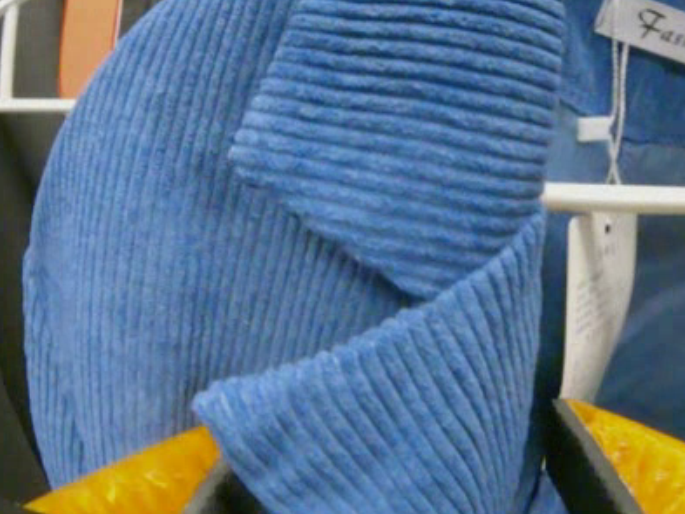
**Question:** For this image, is the camera closer to the surface at [644, 150] or not, when compared with the surface at [271, 9]? (Y/N)
**Answer:** N

**Question:** camera to the surface at [583, 499] distance pls
**Answer:** Around 0.106 m.

**Question:** How much distance separates the camera from the surface at [298, 115]?
**Answer:** The surface at [298, 115] sits about 0.099 m away.

**Question:** Estimate depth: the surface at [637, 471].
**Answer:** I'd estimate 0.097 m.

**Question:** What's the distance from my viewpoint to the surface at [255, 220]?
**Answer:** The surface at [255, 220] sits about 0.114 m away.

**Question:** Estimate how far from the lens the surface at [239, 331] is.
**Answer:** 0.119 m, roughly.

**Question:** What is the Euclidean distance between the surface at [239, 331] and the surface at [255, 220]?
**Answer:** Close to 0.028 m.

